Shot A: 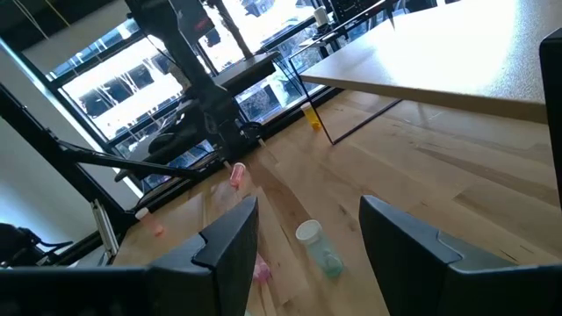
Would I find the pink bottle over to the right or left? left
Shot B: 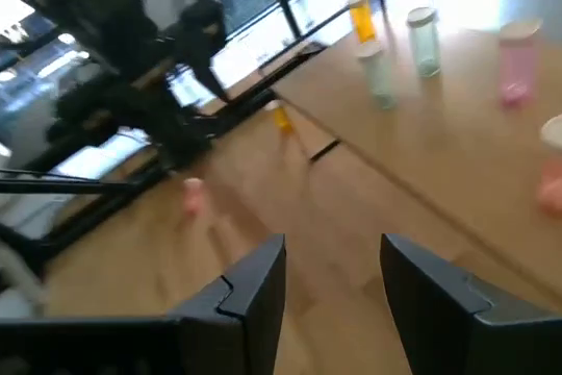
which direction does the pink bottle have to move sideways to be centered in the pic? left
